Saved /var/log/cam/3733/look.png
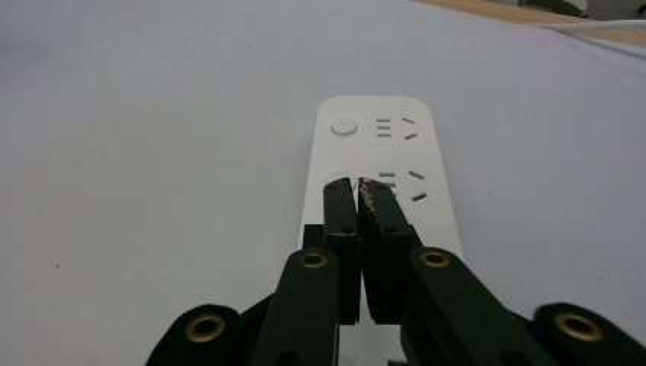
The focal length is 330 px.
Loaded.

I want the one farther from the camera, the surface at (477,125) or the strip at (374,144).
the surface at (477,125)
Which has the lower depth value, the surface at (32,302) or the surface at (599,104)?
the surface at (32,302)
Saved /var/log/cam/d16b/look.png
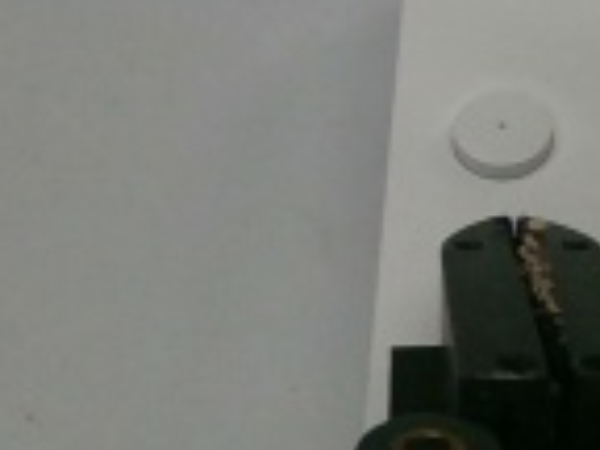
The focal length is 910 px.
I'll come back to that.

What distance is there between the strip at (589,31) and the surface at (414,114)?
around 0.031m
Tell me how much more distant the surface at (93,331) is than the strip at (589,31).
around 0.023m
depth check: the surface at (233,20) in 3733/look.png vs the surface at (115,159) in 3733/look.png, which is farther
the surface at (233,20) in 3733/look.png
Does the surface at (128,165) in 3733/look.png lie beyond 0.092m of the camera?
yes
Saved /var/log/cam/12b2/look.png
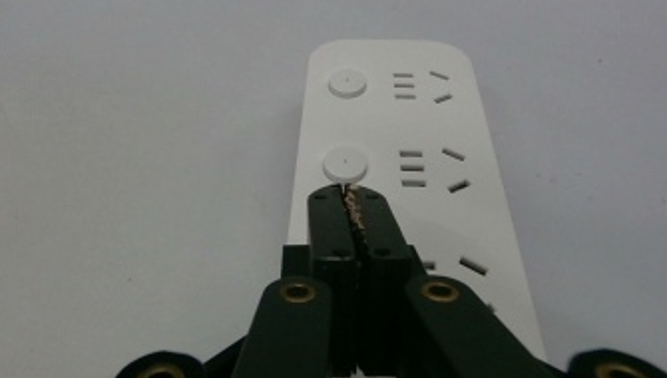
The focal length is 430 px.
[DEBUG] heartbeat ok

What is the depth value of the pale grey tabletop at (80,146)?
around 0.187m
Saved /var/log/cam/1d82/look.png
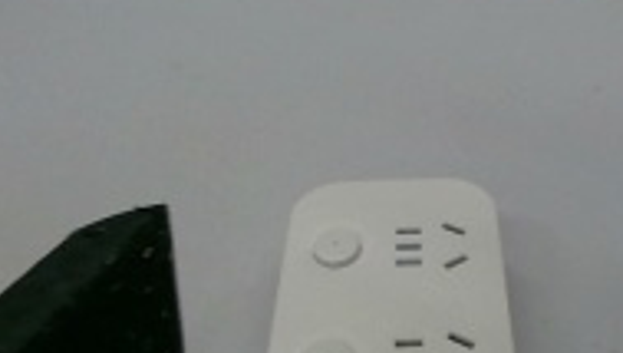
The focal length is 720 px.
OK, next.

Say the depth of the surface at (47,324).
around 0.072m
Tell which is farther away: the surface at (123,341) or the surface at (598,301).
the surface at (598,301)
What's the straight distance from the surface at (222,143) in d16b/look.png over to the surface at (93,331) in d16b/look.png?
around 0.043m
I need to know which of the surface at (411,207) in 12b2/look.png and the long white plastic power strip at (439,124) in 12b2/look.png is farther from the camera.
the long white plastic power strip at (439,124) in 12b2/look.png
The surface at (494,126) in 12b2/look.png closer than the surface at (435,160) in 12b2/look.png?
no
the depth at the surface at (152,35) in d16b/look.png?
around 0.199m
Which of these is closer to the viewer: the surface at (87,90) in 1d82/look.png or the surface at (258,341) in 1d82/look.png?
the surface at (258,341) in 1d82/look.png
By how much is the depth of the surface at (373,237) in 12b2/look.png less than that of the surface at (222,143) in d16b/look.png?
0.098m
